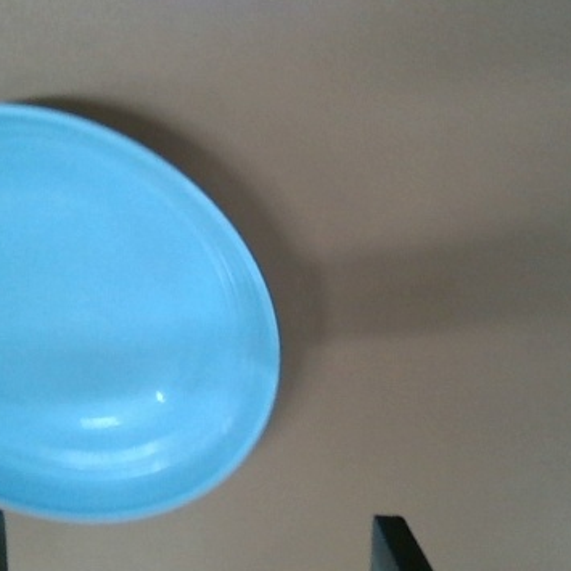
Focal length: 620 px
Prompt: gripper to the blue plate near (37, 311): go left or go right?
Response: left

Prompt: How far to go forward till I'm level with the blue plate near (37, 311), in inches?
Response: 4.5

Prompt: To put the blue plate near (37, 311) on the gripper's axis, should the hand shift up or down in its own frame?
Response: up

